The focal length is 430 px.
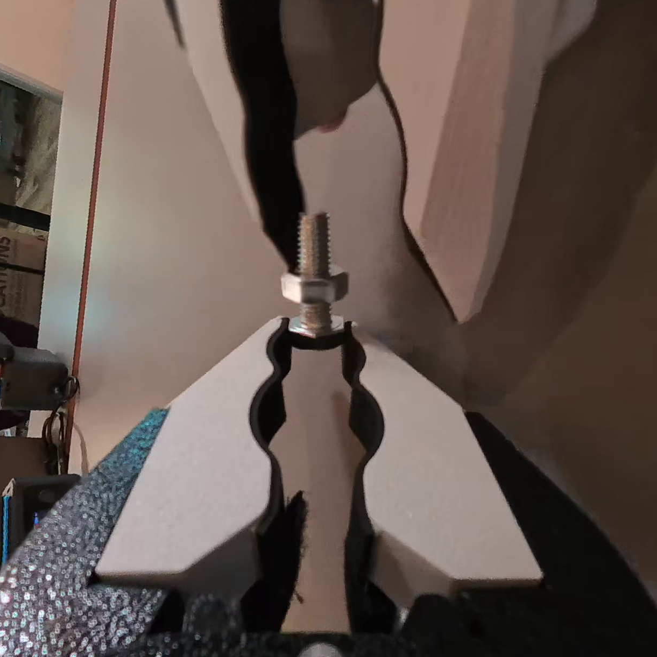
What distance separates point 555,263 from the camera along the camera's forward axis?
0.366 feet

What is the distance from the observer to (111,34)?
0.422 m

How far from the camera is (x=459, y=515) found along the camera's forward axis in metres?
0.070

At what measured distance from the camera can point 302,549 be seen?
157 millimetres

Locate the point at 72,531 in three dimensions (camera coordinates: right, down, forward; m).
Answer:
(-0.041, 0.033, 0.065)

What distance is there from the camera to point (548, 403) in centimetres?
10.7

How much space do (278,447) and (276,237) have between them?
92mm

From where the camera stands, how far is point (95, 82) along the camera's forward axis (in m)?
0.446

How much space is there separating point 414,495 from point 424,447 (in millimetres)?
13

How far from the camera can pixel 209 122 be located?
0.848 feet

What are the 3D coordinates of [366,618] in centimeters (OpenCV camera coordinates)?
(1.2, 9.5, 13.2)

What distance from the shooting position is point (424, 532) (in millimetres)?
67

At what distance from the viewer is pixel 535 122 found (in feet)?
0.399

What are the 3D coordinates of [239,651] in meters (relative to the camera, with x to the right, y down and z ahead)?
(-0.011, 0.038, 0.047)
